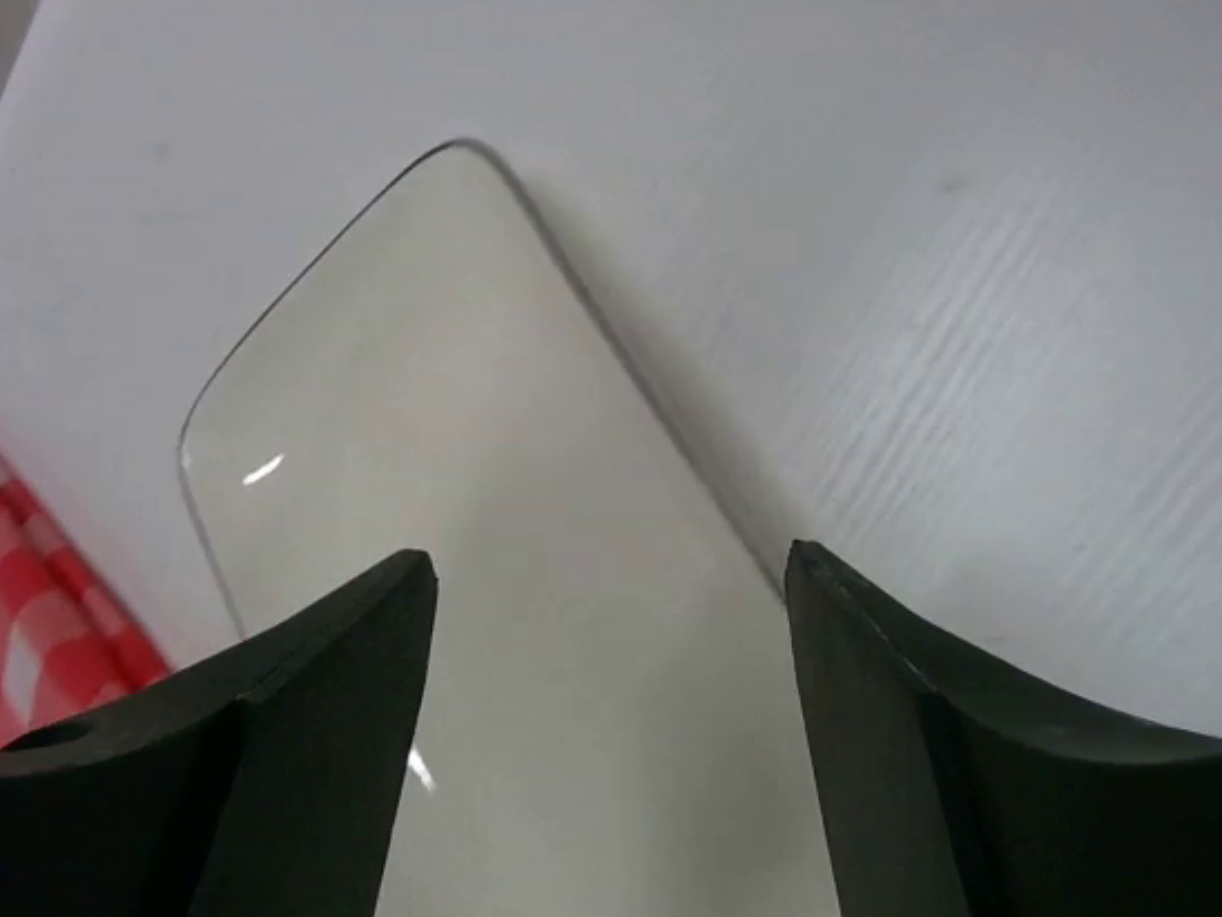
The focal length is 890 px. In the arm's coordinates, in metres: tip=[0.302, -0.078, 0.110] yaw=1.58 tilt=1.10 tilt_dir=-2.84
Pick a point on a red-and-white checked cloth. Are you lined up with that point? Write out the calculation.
Red-and-white checked cloth: at (27, 639)
Where the gripper would land, going straight down: (791, 567)
Error right in the image ~ -0.289 m
Error up in the image ~ -0.022 m
Image right, in the arm's axes = (cos(yaw), sin(yaw)) = (cos(1.58), sin(1.58)) = (-0.009, 1.000)
Image up, in the arm's axes = (-sin(yaw), cos(yaw)) = (-1.000, -0.009)
Move = error right * image right + error up * image up = -0.289 * (-0.009, 1.000) + (-0.022) * (-1.000, -0.009) = (0.025, -0.289) m
New position = tip + move = (0.302, -0.078) + (0.025, -0.289) = (0.327, -0.367) m
Distance to move = sqrt(0.025**2 + (-0.289)**2) = 0.290 m
Lined up (within 0.02 m)? 0.290 >= 0.02, so no
